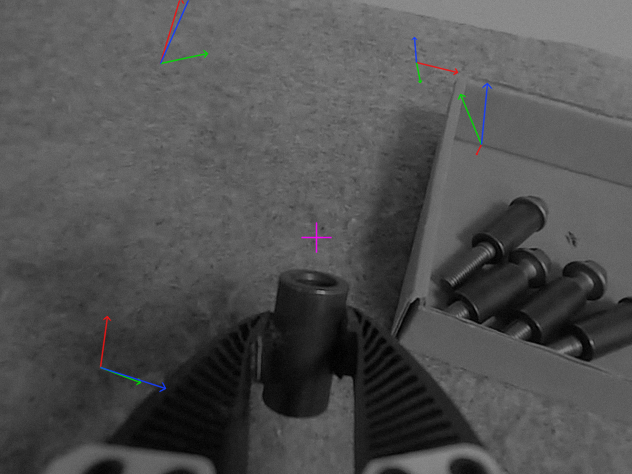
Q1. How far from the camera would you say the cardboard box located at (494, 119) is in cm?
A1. 26.3

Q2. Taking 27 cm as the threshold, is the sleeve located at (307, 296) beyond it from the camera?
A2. no

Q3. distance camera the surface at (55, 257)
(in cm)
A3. 19.8

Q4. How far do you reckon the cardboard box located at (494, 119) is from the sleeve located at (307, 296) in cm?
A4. 19.8

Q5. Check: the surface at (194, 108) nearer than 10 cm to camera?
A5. no

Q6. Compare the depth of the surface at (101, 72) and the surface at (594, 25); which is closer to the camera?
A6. surface at (101, 72)

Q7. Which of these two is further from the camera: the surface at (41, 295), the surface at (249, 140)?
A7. surface at (249, 140)

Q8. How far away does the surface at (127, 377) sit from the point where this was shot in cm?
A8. 17.0

